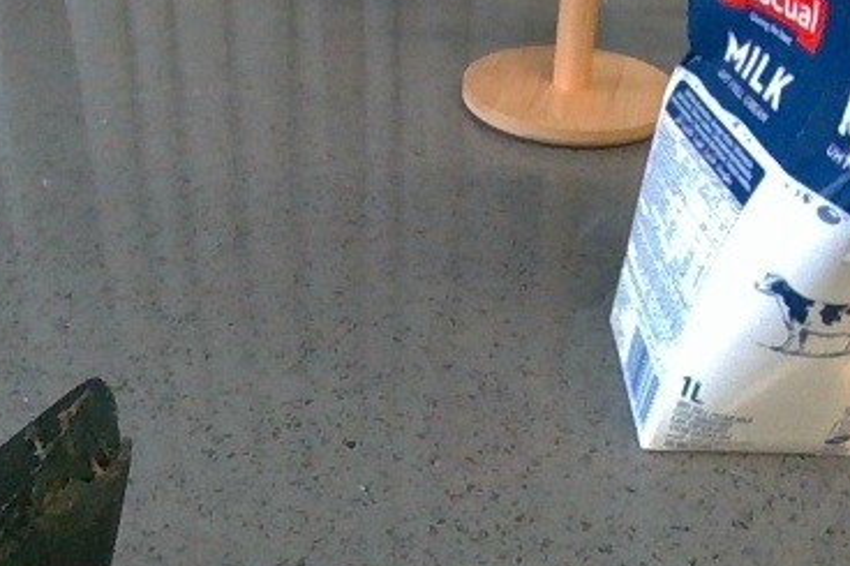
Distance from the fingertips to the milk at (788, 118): 177 mm.
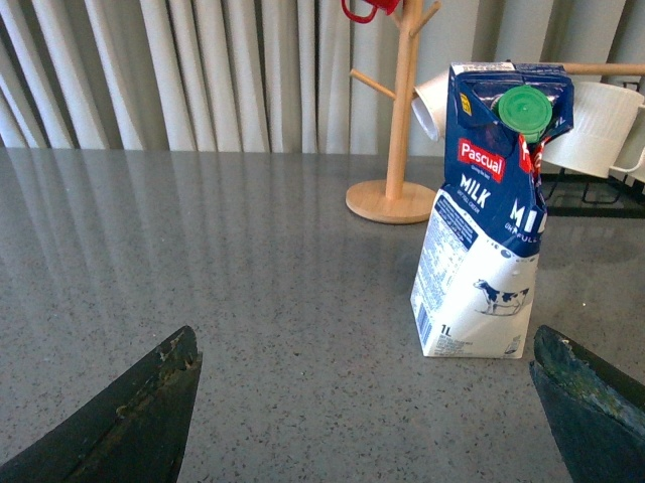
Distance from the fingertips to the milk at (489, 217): 173 mm.
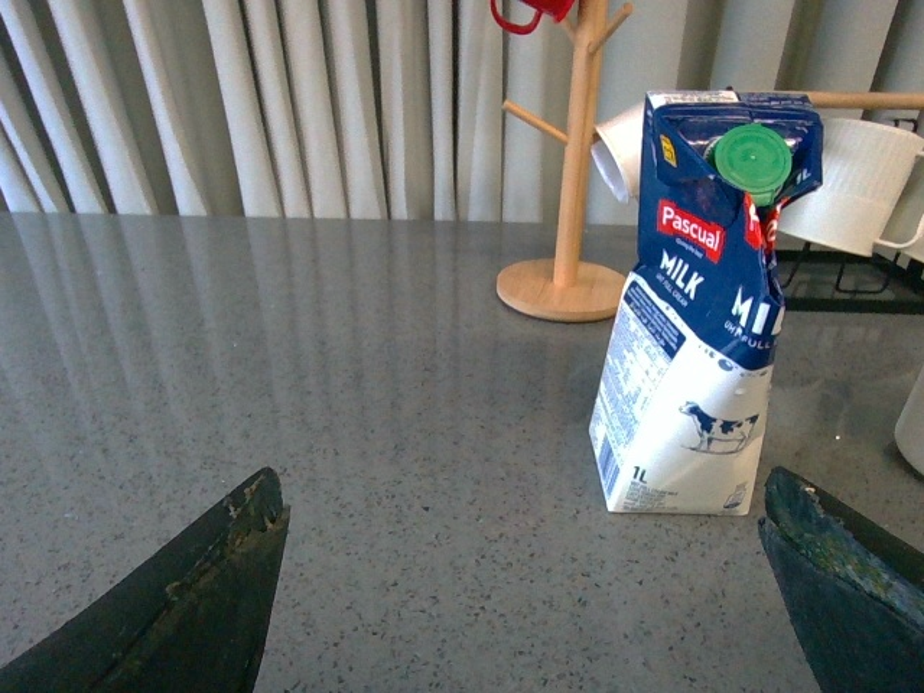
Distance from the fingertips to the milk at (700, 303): 176 mm.
